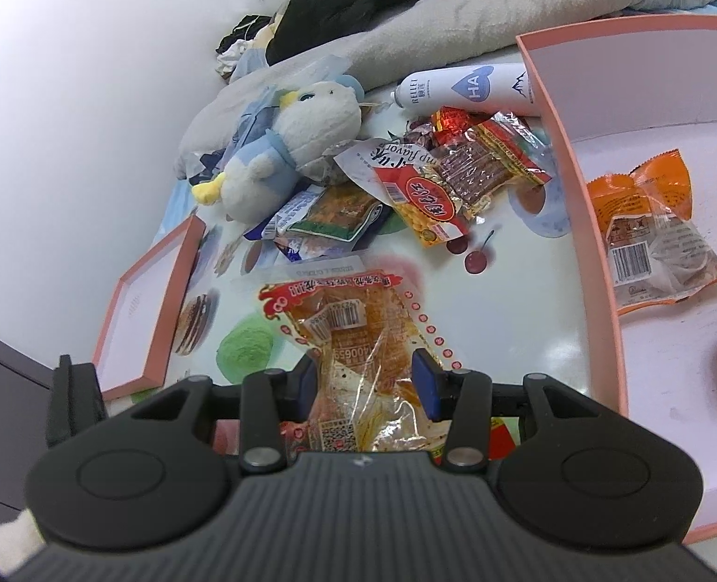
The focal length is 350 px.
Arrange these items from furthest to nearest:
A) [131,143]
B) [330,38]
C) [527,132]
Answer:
[131,143] → [330,38] → [527,132]

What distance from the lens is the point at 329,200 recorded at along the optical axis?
0.37 metres

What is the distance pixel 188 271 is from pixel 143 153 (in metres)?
1.05

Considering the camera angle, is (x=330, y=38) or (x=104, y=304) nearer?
(x=330, y=38)

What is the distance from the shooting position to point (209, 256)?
1.704 feet

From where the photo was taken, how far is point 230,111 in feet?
2.18

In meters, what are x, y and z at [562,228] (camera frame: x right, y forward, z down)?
(0.158, 0.232, -0.047)

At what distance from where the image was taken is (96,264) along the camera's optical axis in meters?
1.00

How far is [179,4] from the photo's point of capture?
120.2cm

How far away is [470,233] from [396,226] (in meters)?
0.08

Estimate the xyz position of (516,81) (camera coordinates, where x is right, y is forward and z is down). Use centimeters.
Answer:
(15.2, 26.2, -20.0)

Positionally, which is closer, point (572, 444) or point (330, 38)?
point (572, 444)

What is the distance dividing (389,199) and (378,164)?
0.05 meters

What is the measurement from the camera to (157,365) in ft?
1.36

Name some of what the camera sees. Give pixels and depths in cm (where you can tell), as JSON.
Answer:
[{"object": "clear-and-orange snack packet", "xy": [350, 331]}, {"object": "plush penguin", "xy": [284, 154], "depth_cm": 39.8}, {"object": "white tube", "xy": [466, 91], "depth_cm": 30.6}, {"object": "orange packet", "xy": [647, 229], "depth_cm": 15.3}, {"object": "pink box lid", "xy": [144, 307], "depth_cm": 58.2}]

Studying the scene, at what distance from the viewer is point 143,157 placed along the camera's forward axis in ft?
3.84

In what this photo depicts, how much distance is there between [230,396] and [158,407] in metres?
0.02

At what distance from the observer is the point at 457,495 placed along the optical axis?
4.8 cm
